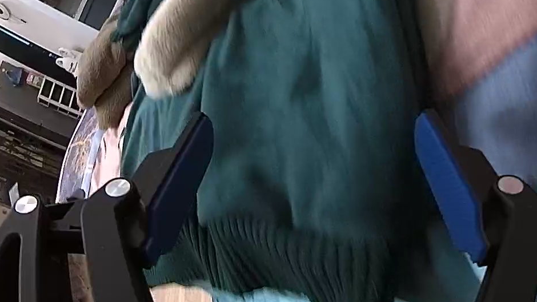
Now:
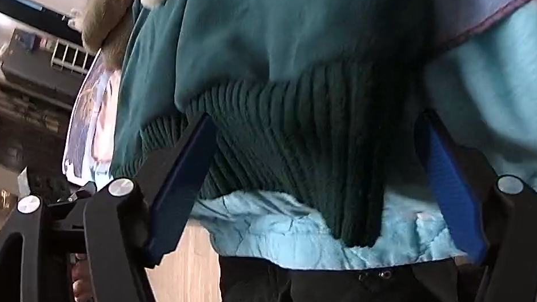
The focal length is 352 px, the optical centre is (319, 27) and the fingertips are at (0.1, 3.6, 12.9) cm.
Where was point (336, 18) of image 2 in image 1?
[357, 200]
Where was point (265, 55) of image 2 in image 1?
[287, 197]
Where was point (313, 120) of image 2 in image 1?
[338, 269]
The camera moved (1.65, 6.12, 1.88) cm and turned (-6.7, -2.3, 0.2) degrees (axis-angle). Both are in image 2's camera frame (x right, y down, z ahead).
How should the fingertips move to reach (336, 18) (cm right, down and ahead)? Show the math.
Same point in image 1: (357, 200)
Lens distortion: too large to triangulate
Depth ~ 14.2 cm
Right of the camera = (x - centre x) * depth / focal length = (336 - 319) * 14.2 / 352 = 0.7 cm
Down from the camera = (y - centre y) * depth / focal length = (18 - 27) * 14.2 / 352 = -0.4 cm
Offset = (right, down, depth) - fingertips = (0.7, -0.4, 14.2) - (0.1, 3.6, 12.9) = (0.6, -4.0, 1.3) cm
Between the fingers? no
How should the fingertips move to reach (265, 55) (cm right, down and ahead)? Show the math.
Same point in image 1: (287, 197)
Lens distortion: too large to triangulate
Depth ~ 18.6 cm
Right of the camera = (x - centre x) * depth / focal length = (265 - 319) * 18.6 / 352 = -2.9 cm
Down from the camera = (y - centre y) * depth / focal length = (55 - 27) * 18.6 / 352 = 1.5 cm
Offset = (right, down, depth) - fingertips = (-2.9, 1.5, 18.6) - (0.1, 3.6, 12.9) = (-3.0, -2.1, 5.7) cm
Between the fingers? no
